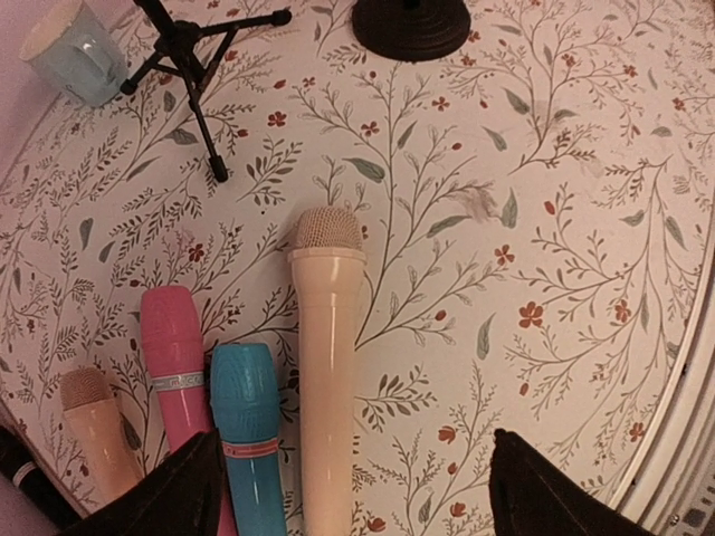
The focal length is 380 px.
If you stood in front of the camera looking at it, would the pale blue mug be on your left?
no
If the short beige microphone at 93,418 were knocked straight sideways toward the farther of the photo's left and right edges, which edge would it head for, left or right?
right
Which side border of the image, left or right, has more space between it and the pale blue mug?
right
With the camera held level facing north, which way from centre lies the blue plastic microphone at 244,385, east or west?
west
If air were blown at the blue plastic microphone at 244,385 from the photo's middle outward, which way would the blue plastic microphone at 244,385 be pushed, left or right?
left
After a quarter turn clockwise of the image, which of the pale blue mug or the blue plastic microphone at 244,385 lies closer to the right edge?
the pale blue mug
